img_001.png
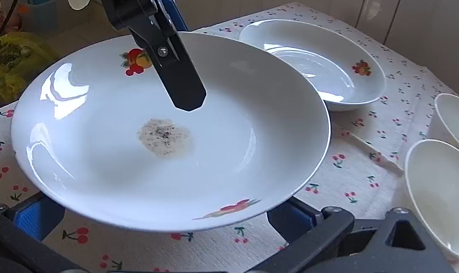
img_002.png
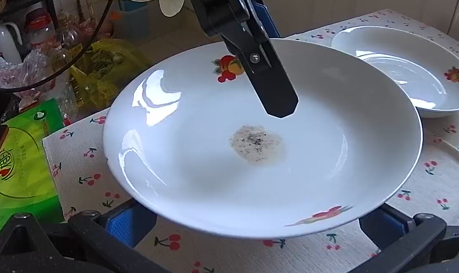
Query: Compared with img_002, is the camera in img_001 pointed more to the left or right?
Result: Right.
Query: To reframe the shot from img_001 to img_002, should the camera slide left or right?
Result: Left.
